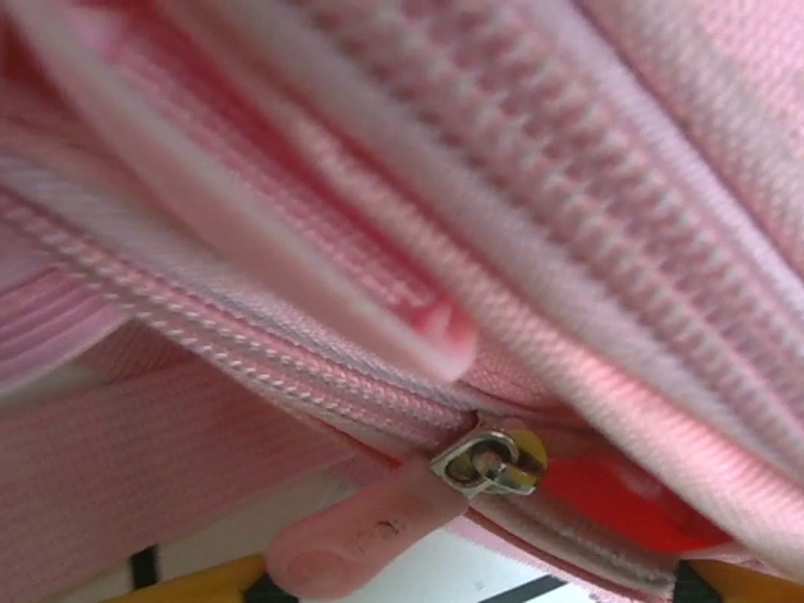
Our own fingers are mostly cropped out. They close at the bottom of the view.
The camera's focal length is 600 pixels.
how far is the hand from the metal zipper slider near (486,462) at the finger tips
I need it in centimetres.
About 2.4 centimetres from the metal zipper slider near (486,462).
